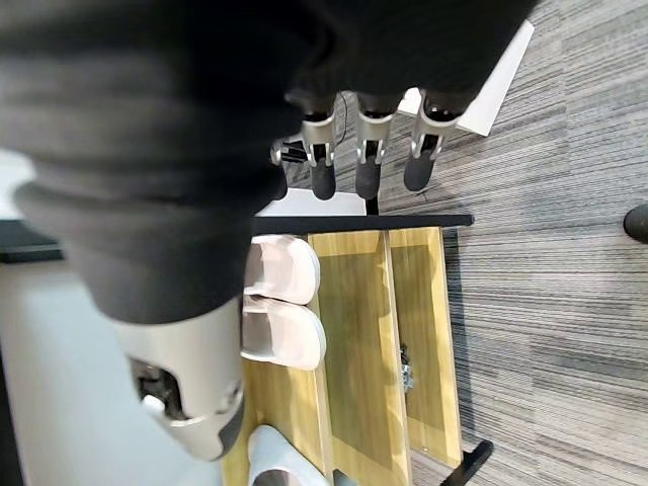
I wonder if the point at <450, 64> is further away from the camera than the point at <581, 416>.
No
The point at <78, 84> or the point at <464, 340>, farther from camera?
The point at <464, 340>
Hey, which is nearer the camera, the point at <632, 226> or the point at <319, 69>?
The point at <319, 69>
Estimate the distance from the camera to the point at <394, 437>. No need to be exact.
578 millimetres
